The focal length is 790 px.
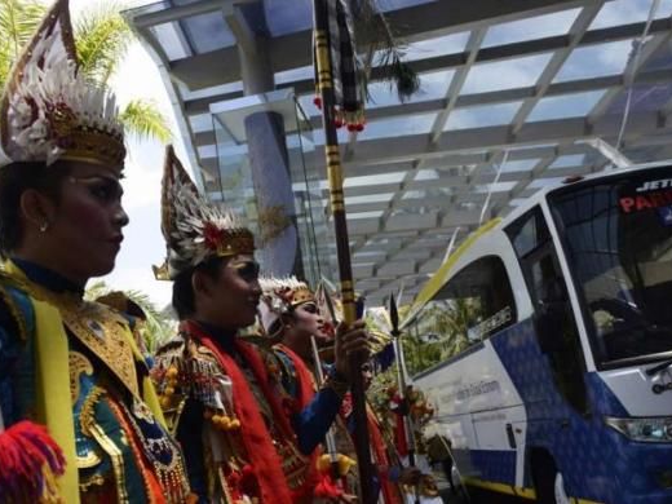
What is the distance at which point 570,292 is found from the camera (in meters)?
5.58

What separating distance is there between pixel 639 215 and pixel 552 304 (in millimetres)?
881

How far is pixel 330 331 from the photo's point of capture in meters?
4.43

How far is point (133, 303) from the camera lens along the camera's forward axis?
7.68ft

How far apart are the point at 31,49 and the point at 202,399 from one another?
125 centimetres

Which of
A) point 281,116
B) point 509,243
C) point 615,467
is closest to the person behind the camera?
point 615,467

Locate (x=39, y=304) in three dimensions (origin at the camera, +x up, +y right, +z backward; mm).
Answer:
(-112, -633, -1742)

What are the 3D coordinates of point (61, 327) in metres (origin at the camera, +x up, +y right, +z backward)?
(-0.16, -0.59, -1.75)

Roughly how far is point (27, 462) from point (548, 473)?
5.98 meters

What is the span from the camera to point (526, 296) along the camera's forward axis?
261 inches

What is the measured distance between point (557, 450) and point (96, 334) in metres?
4.96

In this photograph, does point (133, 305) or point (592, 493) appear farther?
point (592, 493)

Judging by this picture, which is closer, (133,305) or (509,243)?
(133,305)

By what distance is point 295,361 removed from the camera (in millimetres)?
3655

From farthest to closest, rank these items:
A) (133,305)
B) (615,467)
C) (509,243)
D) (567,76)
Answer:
(567,76)
(509,243)
(615,467)
(133,305)

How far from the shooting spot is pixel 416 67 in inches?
466

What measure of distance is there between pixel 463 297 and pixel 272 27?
4.64 meters

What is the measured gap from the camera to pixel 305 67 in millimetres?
11581

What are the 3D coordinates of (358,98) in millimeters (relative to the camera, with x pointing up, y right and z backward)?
(625, 93, -3241)

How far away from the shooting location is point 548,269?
6.02 m

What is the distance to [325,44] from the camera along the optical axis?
2.99m

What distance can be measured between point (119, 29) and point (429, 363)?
6397 millimetres

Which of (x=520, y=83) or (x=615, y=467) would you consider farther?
(x=520, y=83)
